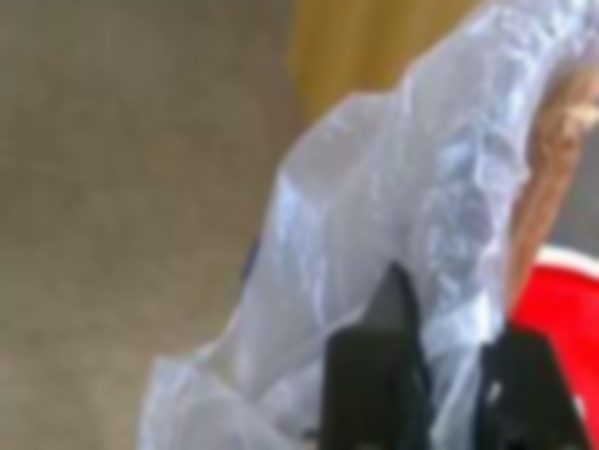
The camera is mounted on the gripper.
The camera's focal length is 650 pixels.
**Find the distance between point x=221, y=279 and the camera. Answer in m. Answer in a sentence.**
In this image, the depth of point x=221, y=279 is roughly 0.691 metres.

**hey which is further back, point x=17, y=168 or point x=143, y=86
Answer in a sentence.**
When point x=17, y=168 and point x=143, y=86 are compared by camera distance, the farther is point x=143, y=86.

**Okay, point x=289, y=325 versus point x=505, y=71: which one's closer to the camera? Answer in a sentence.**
Between point x=289, y=325 and point x=505, y=71, the lens is nearest to point x=505, y=71.

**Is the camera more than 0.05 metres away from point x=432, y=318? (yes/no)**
Yes

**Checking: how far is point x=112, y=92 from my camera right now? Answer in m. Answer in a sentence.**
The picture puts point x=112, y=92 at a depth of 0.830 metres.

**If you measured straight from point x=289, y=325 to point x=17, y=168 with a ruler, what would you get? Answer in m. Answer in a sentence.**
Taking depth into account, point x=289, y=325 and point x=17, y=168 are 0.627 metres apart.

